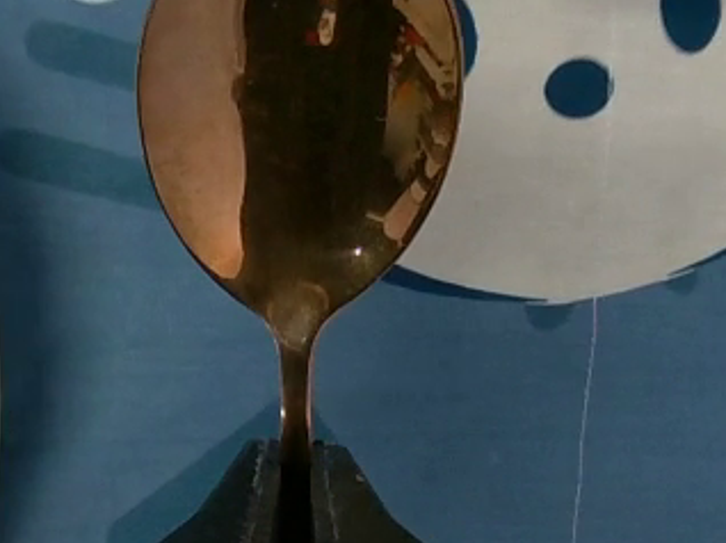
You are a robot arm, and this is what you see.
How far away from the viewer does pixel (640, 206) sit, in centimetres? About 21.2 centimetres
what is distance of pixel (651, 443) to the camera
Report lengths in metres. About 0.219 metres
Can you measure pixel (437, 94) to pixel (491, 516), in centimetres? About 12.2 centimetres
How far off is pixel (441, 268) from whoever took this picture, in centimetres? About 20.3 centimetres
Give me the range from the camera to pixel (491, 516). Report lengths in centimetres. About 21.2 centimetres
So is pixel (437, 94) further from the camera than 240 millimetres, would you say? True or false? False
